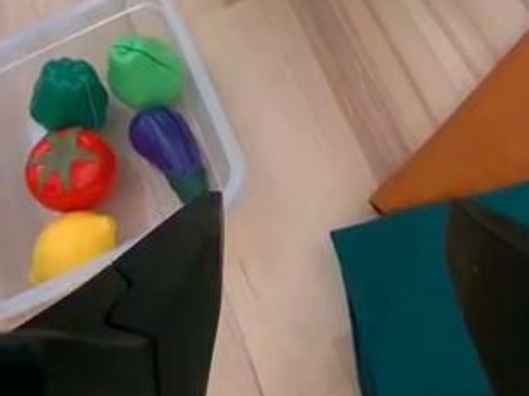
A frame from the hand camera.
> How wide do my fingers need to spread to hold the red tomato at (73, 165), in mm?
54 millimetres or so.
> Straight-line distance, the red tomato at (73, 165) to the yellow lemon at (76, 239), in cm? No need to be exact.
About 4 centimetres, straight-line.
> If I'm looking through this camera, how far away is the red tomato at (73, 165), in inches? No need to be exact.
Estimated at 14 inches.
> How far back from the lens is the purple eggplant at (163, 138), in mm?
Maybe 357 millimetres.
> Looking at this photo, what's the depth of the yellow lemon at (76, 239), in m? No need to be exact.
The yellow lemon at (76, 239) sits about 0.33 metres away.
